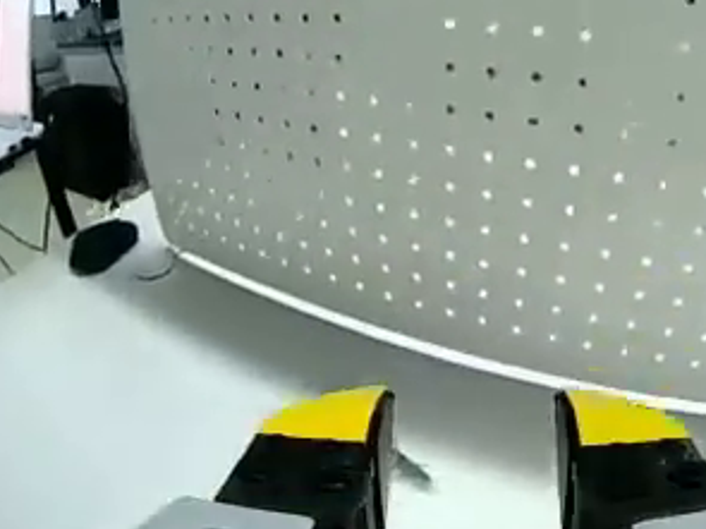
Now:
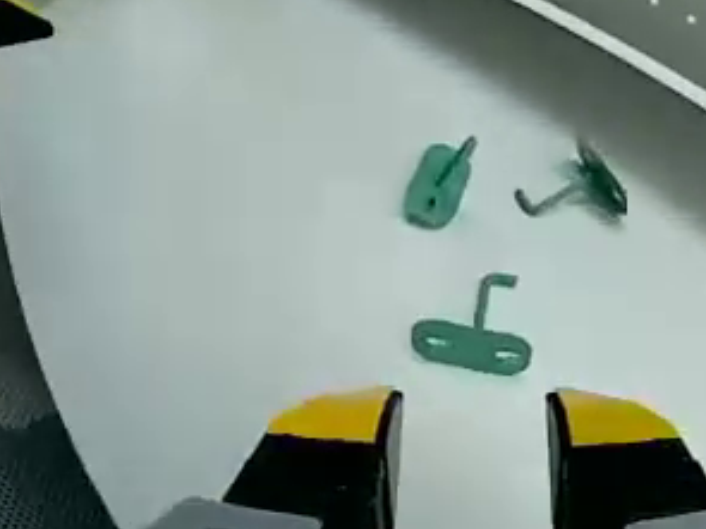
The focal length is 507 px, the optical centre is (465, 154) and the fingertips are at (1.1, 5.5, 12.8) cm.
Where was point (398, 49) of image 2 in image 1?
[231, 379]
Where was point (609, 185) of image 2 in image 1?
[413, 465]
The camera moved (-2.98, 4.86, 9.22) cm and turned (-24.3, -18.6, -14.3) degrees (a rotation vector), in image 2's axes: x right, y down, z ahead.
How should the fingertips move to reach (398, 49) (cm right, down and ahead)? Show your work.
In image 1: (231, 379)
Lens distortion: too large to triangulate
Depth ≈ 31.8 cm
Right of the camera ≈ -4.3 cm
Down from the camera ≈ -6.8 cm
From the fingertips = (right, down, depth) - fingertips = (-4.3, -6.8, 31.8) - (1.1, 5.5, 12.8) = (-5.4, -12.3, 19.0) cm
Would closing now pinch that exact spot? no
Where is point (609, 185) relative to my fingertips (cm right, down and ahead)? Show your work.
In image 1: (413, 465)
Lens distortion: too large to triangulate
Depth ≈ 22.9 cm
Right of the camera ≈ 6.7 cm
Down from the camera ≈ 1.4 cm
From the fingertips = (right, down, depth) - fingertips = (6.7, 1.4, 22.9) - (1.1, 5.5, 12.8) = (5.6, -4.1, 10.1) cm
Would closing now pinch that exact spot? no
